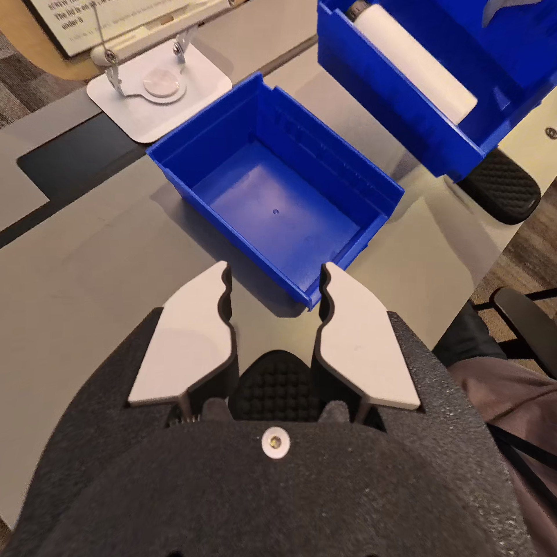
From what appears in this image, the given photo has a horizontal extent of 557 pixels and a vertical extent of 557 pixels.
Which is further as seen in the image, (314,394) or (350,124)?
(350,124)

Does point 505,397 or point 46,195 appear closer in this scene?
point 46,195

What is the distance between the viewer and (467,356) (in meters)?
0.517

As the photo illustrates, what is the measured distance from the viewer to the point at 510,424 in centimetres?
35.5

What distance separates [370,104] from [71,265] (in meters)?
0.505

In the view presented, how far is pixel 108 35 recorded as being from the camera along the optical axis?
0.275m

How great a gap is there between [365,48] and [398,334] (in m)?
0.365

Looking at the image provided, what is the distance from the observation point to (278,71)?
0.488 m

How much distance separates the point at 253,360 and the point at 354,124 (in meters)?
0.497

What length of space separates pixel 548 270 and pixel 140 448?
1.974 metres

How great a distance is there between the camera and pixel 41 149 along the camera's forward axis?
0.386 m

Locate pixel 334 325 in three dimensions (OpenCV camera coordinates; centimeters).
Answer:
(2.0, 1.7, 8.5)

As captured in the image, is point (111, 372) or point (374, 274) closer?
point (111, 372)

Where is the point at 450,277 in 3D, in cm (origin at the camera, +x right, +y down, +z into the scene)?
(31.0, -0.2, 42.1)

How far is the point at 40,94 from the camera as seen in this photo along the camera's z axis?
121.9 cm

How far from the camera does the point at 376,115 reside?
353 millimetres

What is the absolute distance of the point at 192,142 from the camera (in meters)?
0.338
